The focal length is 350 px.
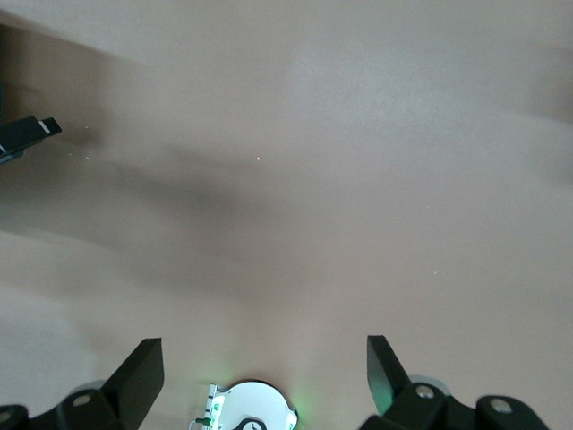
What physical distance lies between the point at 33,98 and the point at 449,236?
0.78 metres

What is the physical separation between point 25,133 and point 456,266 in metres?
0.73

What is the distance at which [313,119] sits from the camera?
0.59 meters

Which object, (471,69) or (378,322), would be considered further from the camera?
(378,322)

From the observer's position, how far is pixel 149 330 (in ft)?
2.37

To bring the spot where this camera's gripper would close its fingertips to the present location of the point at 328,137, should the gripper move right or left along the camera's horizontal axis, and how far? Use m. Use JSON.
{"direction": "right", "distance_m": 0.078}

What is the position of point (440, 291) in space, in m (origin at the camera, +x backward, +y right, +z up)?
(-0.658, 0.289, -0.143)

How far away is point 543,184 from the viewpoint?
59.2 cm

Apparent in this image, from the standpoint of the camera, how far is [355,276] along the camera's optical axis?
2.166 ft

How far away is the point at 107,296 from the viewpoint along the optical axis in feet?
2.33

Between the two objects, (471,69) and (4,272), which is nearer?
(471,69)

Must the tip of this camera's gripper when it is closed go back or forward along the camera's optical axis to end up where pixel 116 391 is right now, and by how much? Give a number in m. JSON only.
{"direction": "back", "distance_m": 0.051}

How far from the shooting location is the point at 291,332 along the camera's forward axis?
70.4cm

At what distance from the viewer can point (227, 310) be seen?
2.292ft

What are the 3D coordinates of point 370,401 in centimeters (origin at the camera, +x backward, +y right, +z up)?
(-73.7, 17.5, -39.7)

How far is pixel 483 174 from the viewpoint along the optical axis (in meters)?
0.59

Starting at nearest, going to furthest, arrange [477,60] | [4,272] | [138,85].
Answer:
[477,60] → [138,85] → [4,272]

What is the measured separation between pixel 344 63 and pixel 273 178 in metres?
0.22

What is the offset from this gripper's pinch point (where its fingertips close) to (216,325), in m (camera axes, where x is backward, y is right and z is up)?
(-0.547, -0.138, -0.165)

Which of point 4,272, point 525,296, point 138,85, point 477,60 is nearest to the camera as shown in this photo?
point 477,60

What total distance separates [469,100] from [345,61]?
21.4cm

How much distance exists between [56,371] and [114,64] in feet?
2.21

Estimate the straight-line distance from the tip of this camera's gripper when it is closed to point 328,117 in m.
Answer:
0.48

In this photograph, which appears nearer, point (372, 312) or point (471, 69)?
point (471, 69)

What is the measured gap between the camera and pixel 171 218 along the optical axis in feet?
2.14

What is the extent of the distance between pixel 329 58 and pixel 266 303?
46.0 cm

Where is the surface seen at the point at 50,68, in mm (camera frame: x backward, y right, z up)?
(-591, -410, 255)
